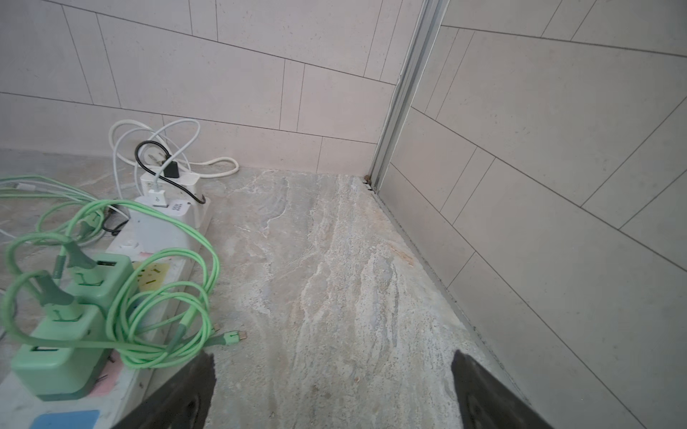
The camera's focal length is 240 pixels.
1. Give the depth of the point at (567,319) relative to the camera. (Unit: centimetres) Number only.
27.7
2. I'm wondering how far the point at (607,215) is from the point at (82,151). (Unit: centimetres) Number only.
77.3
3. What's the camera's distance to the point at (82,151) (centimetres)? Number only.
43.9
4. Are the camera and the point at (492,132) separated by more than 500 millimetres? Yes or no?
no
